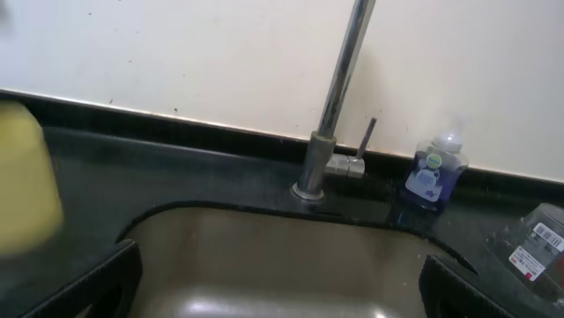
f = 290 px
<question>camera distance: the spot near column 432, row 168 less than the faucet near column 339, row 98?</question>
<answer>nope</answer>
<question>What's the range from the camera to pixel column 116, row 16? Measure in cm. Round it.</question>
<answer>40</answer>
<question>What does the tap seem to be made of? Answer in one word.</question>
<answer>Metal</answer>
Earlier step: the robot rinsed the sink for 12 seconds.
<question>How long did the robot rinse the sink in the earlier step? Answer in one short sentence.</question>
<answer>It rinsed the sink for 12 seconds.</answer>
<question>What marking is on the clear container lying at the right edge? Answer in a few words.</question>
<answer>White label with a barcode</answer>
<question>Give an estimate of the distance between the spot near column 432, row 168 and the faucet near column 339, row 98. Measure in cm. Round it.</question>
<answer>19</answer>
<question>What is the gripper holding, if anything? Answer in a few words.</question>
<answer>Nothing visible</answer>
